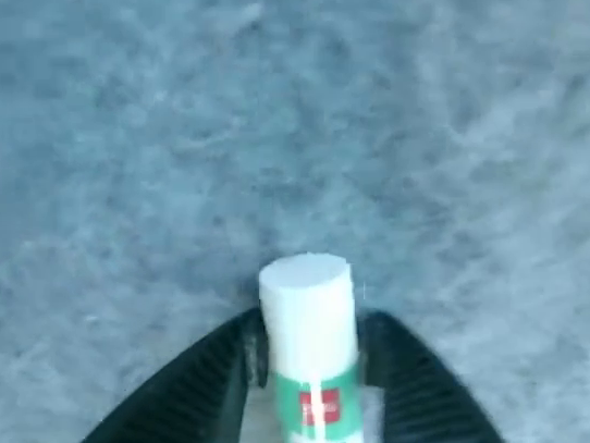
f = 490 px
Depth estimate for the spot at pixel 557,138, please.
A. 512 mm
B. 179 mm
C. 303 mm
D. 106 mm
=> D
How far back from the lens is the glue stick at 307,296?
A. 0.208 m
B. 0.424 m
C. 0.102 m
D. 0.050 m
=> C
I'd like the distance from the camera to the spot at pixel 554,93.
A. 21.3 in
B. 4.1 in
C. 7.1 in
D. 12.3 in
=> B
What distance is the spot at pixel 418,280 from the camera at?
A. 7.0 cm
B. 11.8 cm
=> B
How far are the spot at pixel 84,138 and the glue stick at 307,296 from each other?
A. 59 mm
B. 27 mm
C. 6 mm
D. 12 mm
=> A
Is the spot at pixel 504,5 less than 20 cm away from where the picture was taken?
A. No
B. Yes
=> B
